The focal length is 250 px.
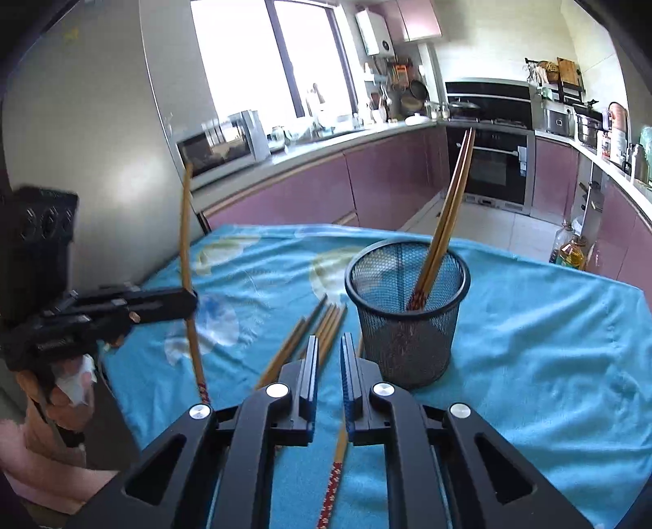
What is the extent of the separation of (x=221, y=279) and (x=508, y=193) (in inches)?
92.10

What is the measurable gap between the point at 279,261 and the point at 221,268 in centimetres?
12.6

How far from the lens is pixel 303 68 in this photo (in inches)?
57.11

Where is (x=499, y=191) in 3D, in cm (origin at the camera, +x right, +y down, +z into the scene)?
(154.6, -80.9, 175.3)

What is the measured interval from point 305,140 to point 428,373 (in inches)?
63.69

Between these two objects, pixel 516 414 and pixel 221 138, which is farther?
pixel 221 138

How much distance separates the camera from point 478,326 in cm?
22.2

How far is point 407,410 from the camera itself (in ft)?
0.224

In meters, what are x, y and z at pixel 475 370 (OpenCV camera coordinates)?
(0.133, 0.080, 0.187)

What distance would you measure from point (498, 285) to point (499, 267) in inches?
1.44

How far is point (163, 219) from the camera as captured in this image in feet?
1.728

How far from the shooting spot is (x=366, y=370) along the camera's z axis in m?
0.094

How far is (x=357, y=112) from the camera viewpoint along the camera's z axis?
6.502ft

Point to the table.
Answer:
(551, 346)

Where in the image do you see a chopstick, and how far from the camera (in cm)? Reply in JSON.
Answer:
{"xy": [338, 459], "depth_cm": 15.8}

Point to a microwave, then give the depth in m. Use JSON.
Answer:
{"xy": [225, 147], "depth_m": 0.830}

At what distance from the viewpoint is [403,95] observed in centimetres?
202.6

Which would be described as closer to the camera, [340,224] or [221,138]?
[221,138]

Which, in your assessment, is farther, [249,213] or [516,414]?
[249,213]

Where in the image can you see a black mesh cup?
(406, 309)

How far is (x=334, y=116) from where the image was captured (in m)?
1.590
